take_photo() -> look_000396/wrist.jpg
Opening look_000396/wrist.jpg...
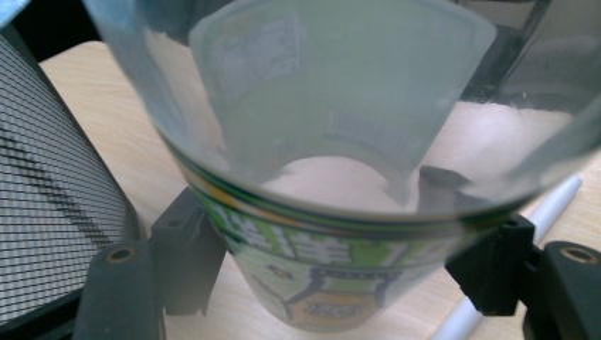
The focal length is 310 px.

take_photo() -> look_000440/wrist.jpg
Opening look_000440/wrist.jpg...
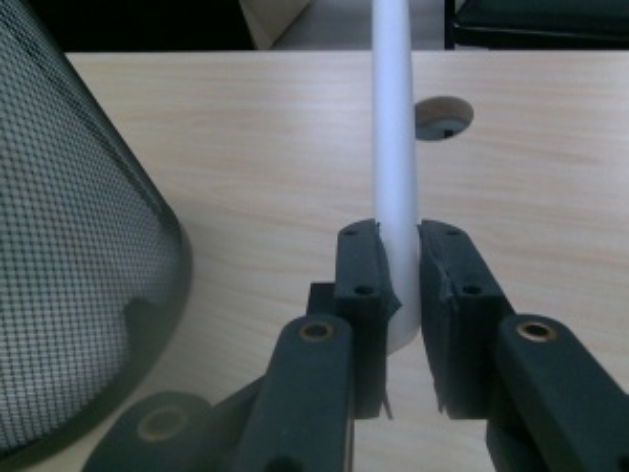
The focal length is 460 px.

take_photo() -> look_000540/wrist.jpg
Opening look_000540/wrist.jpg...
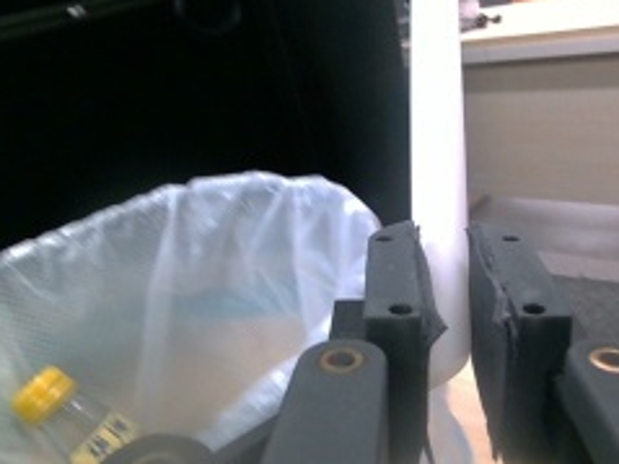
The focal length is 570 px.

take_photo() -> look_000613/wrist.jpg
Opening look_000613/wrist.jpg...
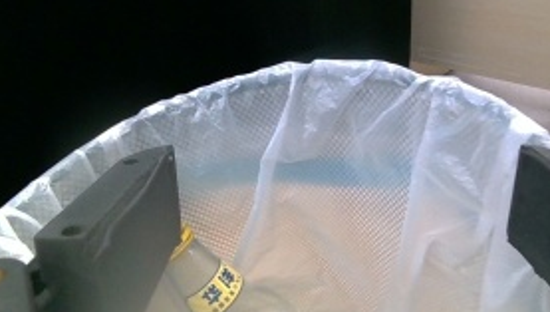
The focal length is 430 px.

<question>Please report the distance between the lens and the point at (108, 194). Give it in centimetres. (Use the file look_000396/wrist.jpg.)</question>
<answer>21.6 cm</answer>
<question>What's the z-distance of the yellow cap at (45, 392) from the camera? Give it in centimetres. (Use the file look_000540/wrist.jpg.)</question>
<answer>31.6 cm</answer>
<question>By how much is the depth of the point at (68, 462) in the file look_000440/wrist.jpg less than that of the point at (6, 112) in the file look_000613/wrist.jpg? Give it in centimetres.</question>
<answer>81.4 cm</answer>
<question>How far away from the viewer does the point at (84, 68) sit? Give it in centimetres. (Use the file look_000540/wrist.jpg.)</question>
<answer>135.9 cm</answer>
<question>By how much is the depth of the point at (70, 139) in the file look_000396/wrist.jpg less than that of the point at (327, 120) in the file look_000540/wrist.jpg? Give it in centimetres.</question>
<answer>146.3 cm</answer>
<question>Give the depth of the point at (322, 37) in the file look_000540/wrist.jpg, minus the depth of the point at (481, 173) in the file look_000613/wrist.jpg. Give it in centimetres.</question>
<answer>133.8 cm</answer>
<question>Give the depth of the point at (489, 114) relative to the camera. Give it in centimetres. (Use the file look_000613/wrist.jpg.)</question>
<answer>18.4 cm</answer>
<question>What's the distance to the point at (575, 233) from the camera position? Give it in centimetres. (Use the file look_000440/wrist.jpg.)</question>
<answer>22.3 cm</answer>
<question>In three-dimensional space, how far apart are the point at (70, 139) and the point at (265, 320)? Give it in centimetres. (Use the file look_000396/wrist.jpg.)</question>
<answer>16.2 cm</answer>
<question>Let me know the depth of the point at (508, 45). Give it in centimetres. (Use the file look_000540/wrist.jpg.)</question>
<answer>154.3 cm</answer>
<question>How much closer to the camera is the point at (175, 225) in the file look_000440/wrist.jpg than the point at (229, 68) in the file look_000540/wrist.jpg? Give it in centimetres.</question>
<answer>140.0 cm</answer>
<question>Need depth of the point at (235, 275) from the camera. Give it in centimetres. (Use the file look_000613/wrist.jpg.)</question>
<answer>26.8 cm</answer>
